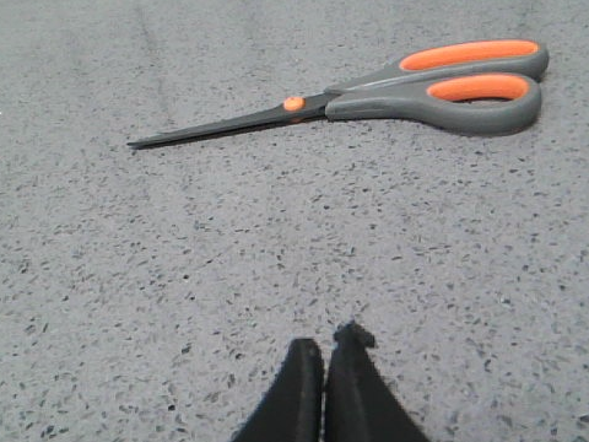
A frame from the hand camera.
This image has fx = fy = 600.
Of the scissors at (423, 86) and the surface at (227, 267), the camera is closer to the surface at (227, 267).
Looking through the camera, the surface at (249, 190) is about 24.7 centimeters away.
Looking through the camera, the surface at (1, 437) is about 17.1 centimeters away.
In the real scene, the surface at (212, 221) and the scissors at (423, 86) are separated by 11.7 centimeters, point to point.
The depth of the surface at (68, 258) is 23.1 centimeters.
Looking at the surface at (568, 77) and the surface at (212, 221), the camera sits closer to the surface at (212, 221).
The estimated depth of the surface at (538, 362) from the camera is 15.7 centimeters.
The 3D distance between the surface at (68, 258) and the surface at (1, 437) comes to 7.5 centimeters.
